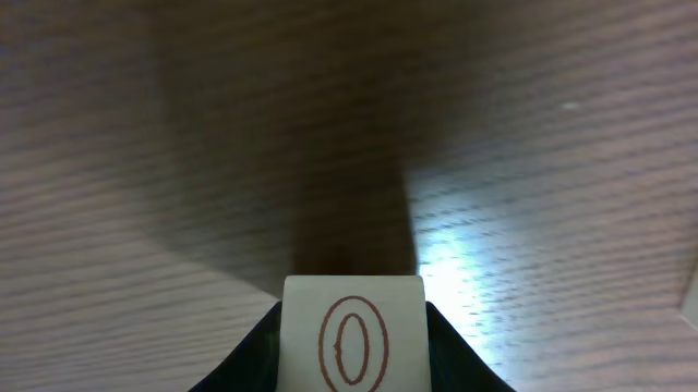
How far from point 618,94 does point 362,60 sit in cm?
5.9

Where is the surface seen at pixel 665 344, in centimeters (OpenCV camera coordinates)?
(9.9, 4.7, 11.1)

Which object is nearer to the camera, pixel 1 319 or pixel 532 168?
pixel 532 168

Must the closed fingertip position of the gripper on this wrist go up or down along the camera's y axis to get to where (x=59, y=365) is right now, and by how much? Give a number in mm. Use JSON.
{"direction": "down", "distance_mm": 22}

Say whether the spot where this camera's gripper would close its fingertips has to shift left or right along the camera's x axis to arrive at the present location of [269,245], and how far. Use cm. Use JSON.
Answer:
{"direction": "left", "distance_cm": 2.1}

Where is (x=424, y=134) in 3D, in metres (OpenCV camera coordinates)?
(0.017, -0.015, 0.084)

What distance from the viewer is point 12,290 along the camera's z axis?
0.103 m

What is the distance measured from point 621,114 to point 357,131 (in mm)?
62

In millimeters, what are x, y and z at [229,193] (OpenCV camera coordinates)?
(-31, -1, 90)

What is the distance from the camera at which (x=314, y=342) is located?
72 millimetres

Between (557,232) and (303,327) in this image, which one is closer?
(303,327)

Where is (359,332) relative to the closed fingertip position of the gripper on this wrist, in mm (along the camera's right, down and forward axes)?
(2, -6, -24)

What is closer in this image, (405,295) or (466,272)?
(405,295)

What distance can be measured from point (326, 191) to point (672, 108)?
8.3 centimetres

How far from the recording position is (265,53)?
0.252 feet

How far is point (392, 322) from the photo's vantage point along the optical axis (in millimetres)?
72

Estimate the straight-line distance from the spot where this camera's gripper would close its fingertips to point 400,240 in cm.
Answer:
2.6

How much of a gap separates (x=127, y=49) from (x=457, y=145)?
0.077 m

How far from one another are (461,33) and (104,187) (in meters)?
0.094

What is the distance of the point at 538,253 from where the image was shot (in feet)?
0.318

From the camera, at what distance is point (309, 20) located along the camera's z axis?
0.243 ft

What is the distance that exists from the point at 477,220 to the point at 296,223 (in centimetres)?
4.8

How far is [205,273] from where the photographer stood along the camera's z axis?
0.329 feet

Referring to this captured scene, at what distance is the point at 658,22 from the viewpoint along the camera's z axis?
0.074m

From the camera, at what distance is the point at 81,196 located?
9.0 cm
